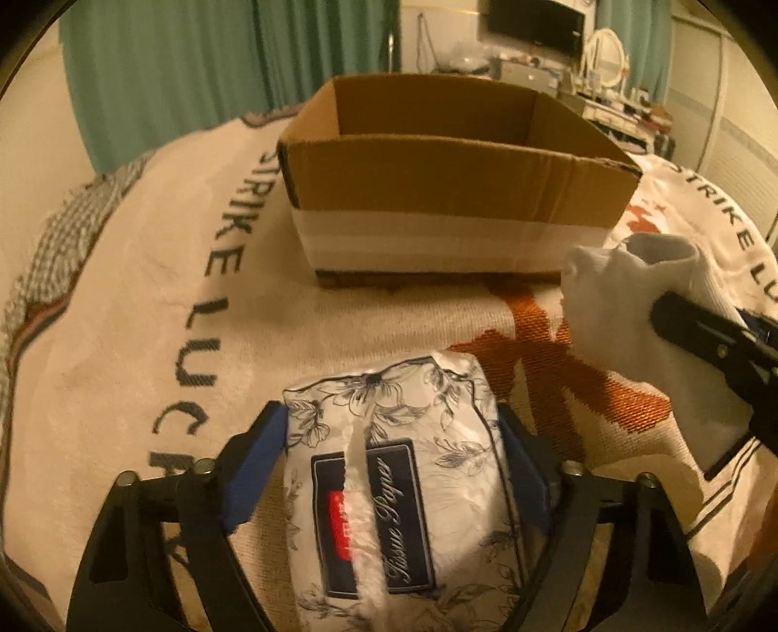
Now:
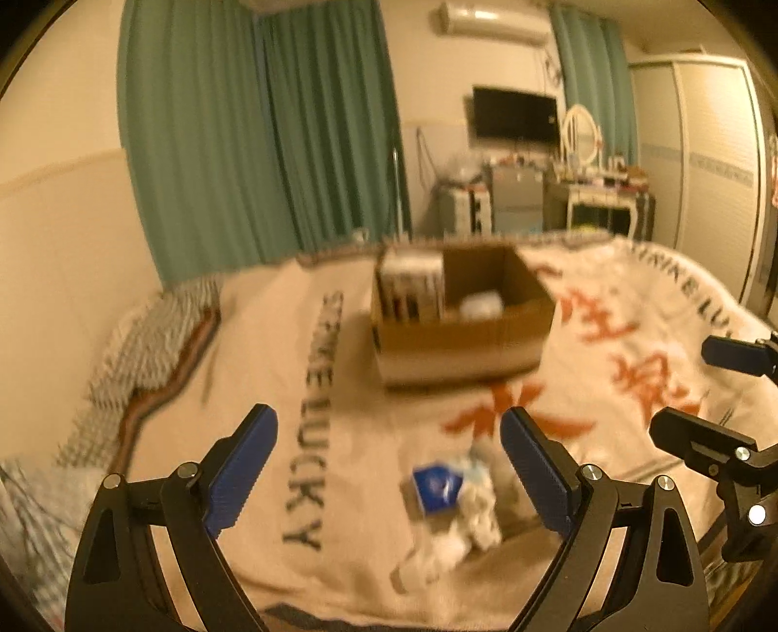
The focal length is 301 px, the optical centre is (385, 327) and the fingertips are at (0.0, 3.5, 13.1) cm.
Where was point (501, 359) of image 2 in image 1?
[531, 246]
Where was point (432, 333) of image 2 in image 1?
[402, 168]
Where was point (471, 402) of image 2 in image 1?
[473, 320]
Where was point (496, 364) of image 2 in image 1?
[521, 254]
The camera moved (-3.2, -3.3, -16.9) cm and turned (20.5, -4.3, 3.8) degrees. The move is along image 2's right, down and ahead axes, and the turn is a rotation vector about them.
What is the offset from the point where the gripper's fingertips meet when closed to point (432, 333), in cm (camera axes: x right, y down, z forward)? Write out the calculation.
Same point in image 1: (402, 168)
Lens distortion: too large to triangulate
Depth by eye ≈ 29.9 cm
Right of the camera = (x - centre x) · depth / focal length = (432 - 385) · 29.9 / 301 = 4.7 cm
Down from the camera = (y - centre y) · depth / focal length = (333 - 327) · 29.9 / 301 = 0.6 cm
Offset = (right, down, depth) - fingertips = (4.7, 0.6, 29.9) - (0.0, 3.5, 13.1) = (4.7, -2.9, 16.8) cm
If I closed now, would that point be between the fingertips? no
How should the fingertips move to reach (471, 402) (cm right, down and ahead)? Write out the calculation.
Same point in image 1: (473, 320)
Lens distortion: too large to triangulate
Depth by eye ≈ 33.7 cm
Right of the camera ≈ 10.2 cm
Down from the camera ≈ 8.9 cm
Offset = (right, down, depth) - fingertips = (10.2, 8.9, 33.7) - (0.0, 3.5, 13.1) = (10.2, 5.4, 20.6) cm
If I closed now, would that point be between the fingertips? no
